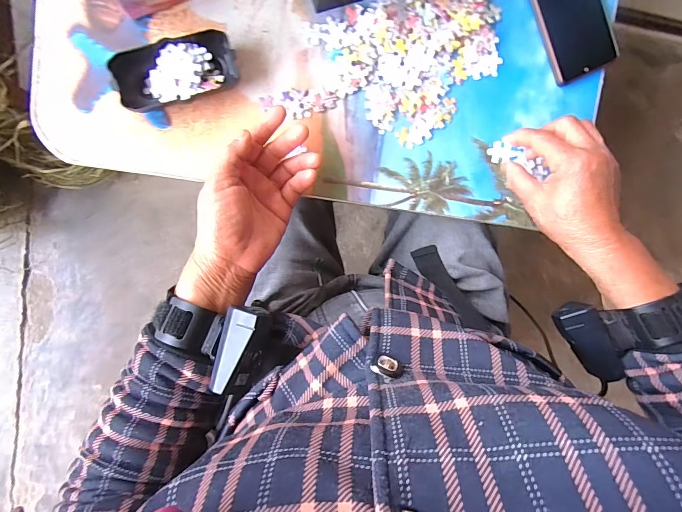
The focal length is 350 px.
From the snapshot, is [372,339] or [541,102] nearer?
[372,339]

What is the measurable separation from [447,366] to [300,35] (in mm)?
338

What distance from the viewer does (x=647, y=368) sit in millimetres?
293

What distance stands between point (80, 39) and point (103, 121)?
0.073 m

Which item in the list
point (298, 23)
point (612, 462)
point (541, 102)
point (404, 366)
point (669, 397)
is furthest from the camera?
point (541, 102)

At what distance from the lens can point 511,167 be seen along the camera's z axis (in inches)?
13.84

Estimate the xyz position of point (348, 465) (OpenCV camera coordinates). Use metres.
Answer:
(0.004, 0.105, 0.176)

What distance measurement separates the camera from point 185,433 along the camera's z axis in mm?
289

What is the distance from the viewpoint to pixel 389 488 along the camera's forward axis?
158mm

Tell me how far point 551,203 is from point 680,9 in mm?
1547

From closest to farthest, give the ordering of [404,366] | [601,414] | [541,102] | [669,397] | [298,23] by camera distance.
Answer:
[601,414]
[404,366]
[669,397]
[298,23]
[541,102]

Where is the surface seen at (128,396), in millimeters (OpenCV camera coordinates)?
(-167, 111, 277)

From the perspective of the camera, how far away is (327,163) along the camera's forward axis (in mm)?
372

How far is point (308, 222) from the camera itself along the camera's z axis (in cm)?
43.0

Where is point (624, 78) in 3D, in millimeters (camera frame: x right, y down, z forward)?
(759, -474, 941)

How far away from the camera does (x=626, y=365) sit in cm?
30.8

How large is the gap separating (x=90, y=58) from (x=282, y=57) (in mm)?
176

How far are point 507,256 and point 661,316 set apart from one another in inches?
28.01

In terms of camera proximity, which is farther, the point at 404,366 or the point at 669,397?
the point at 669,397

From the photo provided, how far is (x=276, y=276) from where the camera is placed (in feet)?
1.310

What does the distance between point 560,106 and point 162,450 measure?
52.2cm

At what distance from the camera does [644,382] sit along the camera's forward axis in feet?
0.974

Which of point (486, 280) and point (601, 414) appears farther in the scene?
point (486, 280)
